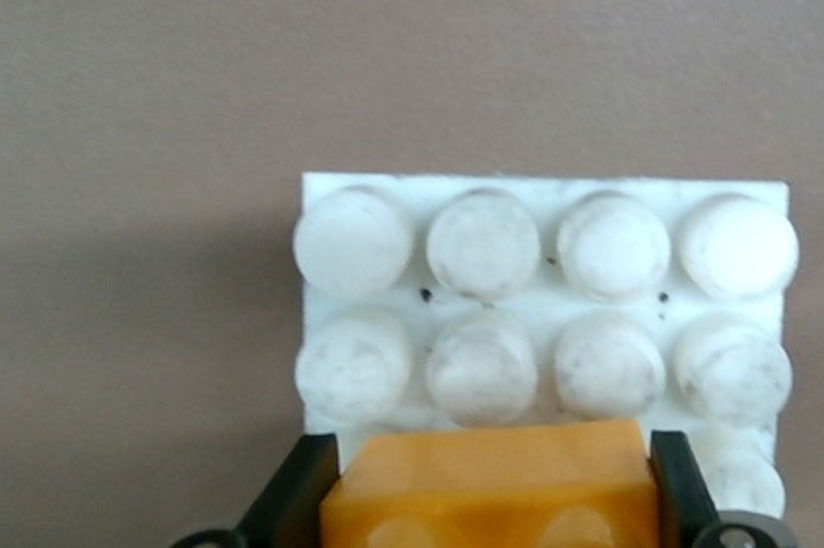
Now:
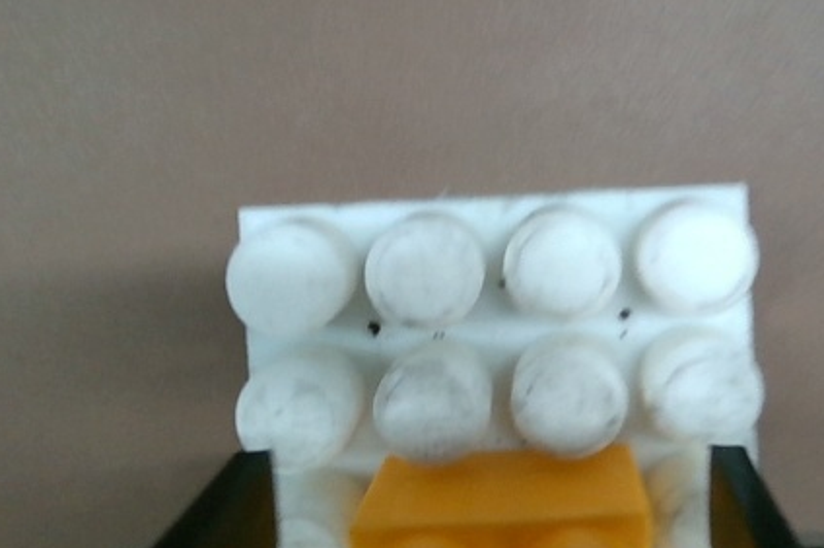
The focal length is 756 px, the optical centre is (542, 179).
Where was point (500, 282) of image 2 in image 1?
[551, 259]
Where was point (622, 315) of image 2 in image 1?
[663, 298]
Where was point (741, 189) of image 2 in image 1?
[783, 187]
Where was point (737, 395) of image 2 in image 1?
[768, 381]
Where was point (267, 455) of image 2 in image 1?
on the gripper
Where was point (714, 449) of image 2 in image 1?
on the gripper
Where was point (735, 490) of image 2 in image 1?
on the gripper
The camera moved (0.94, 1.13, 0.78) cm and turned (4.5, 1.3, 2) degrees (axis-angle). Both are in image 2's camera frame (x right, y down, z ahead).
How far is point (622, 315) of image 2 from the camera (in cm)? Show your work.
In image 1: (663, 298)
Lens distortion: small
Without the rotation = (663, 298) rotated by (-4.5, -1.3, -2) degrees = (652, 355)
Parallax in y = 355 - 315 = 40 px
Pixels from centre = 355 - 179 = 176 px
Depth = (focal length × move down - pixels from centre × move ahead) / parallax = (756 × 1.13 - 176 × 0.78) / 40 = (854.28 - 137.28) / 40 = 717 / 40 = 17.9 cm
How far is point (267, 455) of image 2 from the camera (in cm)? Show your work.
In image 1: it moves with the camera, so can't triangulate
Depth ≈ 14.8 cm
